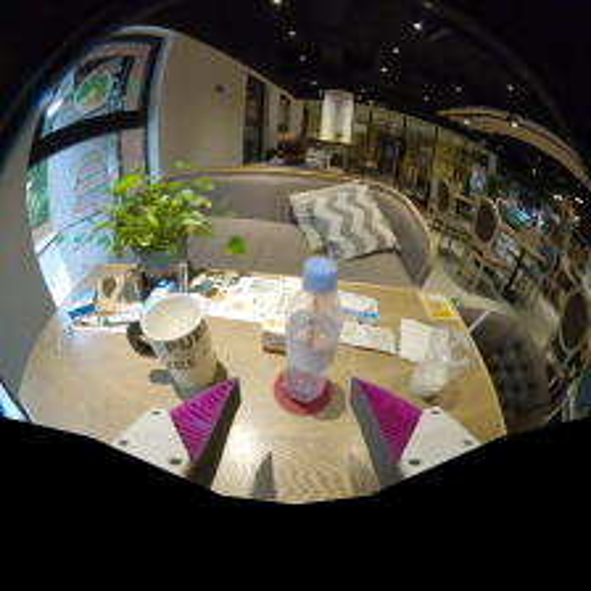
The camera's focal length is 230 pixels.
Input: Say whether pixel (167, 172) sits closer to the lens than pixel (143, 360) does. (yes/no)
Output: no
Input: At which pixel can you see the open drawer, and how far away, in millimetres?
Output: I can't find the open drawer in this picture.
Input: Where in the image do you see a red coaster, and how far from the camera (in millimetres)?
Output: (296, 407), 314 mm
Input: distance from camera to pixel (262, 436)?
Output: 274 mm.
